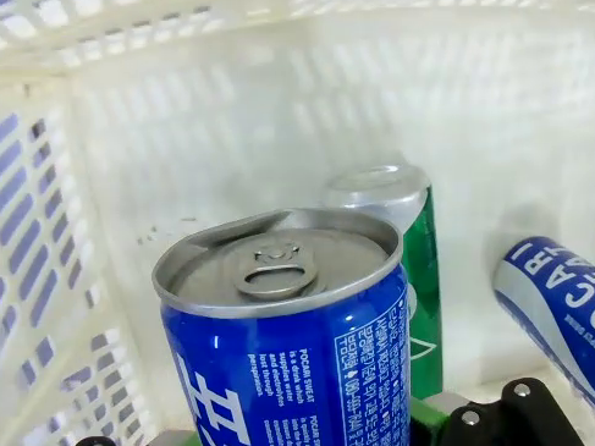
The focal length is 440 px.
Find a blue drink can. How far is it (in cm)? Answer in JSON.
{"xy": [296, 375], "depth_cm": 8.1}
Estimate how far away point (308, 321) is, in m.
0.08
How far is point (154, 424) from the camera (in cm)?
26.3
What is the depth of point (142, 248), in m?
0.24
